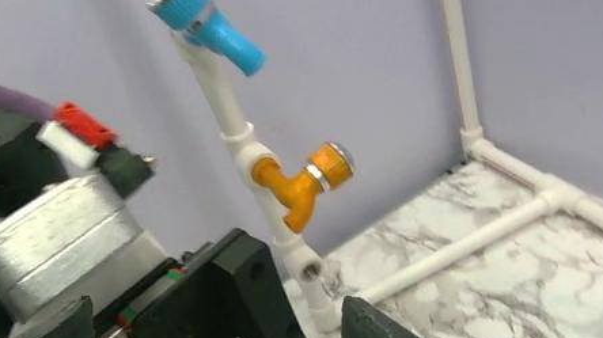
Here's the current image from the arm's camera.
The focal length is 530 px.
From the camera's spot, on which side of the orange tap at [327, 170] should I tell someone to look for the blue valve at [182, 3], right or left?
left

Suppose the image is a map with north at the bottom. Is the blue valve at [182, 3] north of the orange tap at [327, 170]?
no

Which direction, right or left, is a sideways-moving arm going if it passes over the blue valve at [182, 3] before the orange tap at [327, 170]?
right

